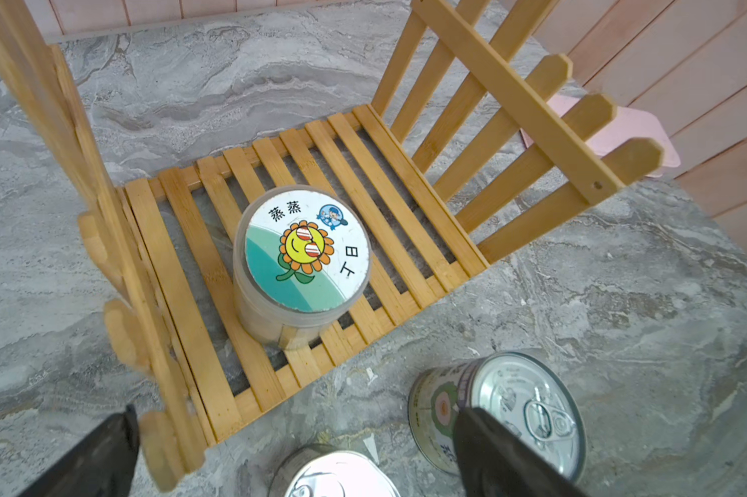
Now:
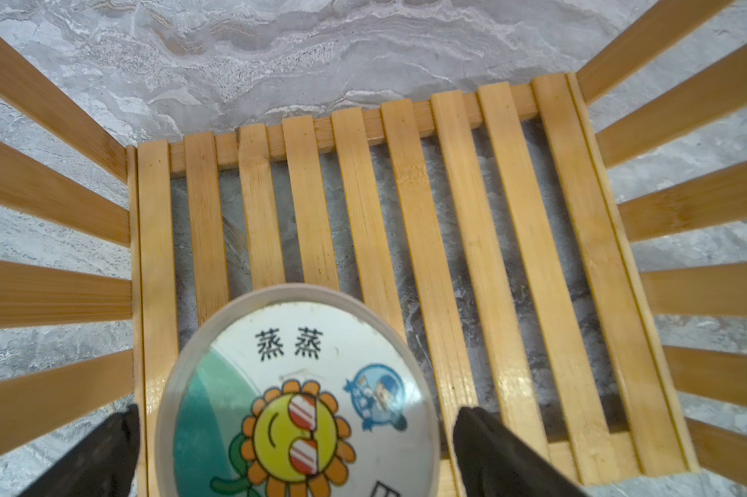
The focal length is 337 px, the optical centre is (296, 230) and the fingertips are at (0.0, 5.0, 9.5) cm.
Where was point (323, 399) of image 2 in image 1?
[310, 225]
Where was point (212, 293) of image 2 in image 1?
[211, 265]
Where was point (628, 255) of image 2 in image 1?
[424, 179]
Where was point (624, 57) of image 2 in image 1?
[386, 89]
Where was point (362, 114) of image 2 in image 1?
[270, 140]
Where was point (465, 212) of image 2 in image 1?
[344, 178]
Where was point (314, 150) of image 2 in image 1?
[249, 165]
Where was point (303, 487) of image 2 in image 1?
[317, 261]
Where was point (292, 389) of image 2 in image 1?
[294, 227]
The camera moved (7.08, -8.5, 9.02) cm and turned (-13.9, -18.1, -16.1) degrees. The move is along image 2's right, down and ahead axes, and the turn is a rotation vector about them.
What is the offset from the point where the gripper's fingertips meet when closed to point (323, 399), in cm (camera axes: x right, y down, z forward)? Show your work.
In image 1: (310, 225)
Lens distortion: small
Without the rotation = (310, 225) rotated by (13.9, 18.1, 16.1) degrees = (437, 159)
Shift in y = 159 - 399 = -240 px
Pixels from centre = 159 - 230 = -71 px
Depth = (focal length * move down - pixels from centre * move ahead) / shift = (337 * (-8.5) - (-71) * 9.02) / (-240) = (-2864.5 - (-640.42)) / (-240) = -2224.08 / (-240) = 9.3 cm
Right of the camera ~ 0.7 cm
Down from the camera ~ 4.3 cm
Offset = (right, down, depth) - fingertips = (0.7, 4.3, 9.3) - (0.0, 5.0, 9.5) = (0.7, -0.7, -0.2) cm
Is that point where the fingertips would close? yes
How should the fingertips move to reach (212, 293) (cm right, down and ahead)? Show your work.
In image 1: (211, 265)
Lens distortion: small
Without the rotation = (211, 265) rotated by (13.9, 18.1, 16.1) degrees = (323, 174)
Shift in y = 174 - 293 = -119 px
Pixels from centre = 174 - 230 = -56 px
Depth = (focal length * move down - pixels from centre * move ahead) / shift = (337 * (-8.5) - (-56) * 9.02) / (-119) = (-2864.5 - (-505.12)) / (-119) = -2359.38 / (-119) = 19.8 cm
Right of the camera ~ -4.9 cm
Down from the camera ~ 3.5 cm
Offset = (right, down, depth) - fingertips = (-4.9, 3.5, 19.8) - (0.0, 5.0, 9.5) = (-4.9, -1.5, 10.3) cm
Is that point where the fingertips would close? no
